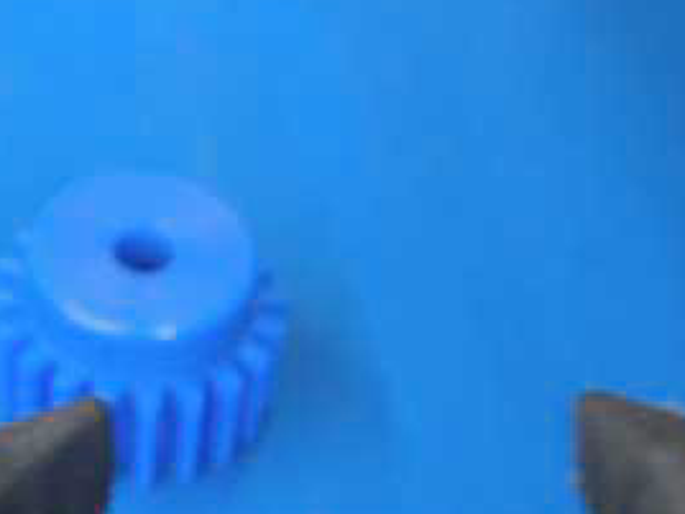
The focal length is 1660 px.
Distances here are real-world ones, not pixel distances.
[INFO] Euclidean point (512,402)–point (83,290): 110 mm.
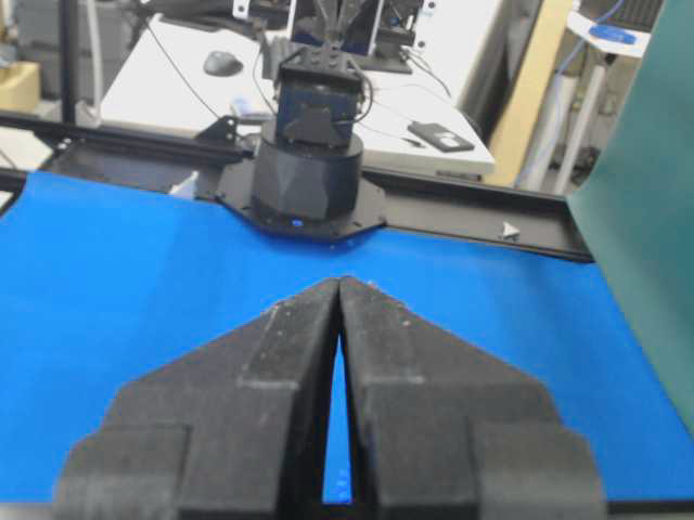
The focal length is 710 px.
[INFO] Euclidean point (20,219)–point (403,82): 831 mm.
